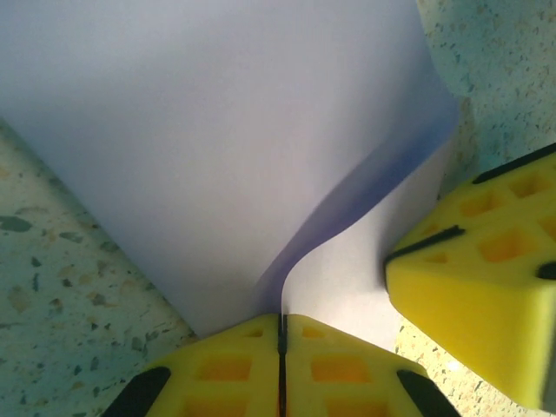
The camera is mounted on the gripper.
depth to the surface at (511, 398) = 75 millimeters
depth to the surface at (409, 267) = 85 millimeters
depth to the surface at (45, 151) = 61 millimeters
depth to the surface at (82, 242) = 67 millimeters
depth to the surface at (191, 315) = 80 millimeters
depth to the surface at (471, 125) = 114 millimeters
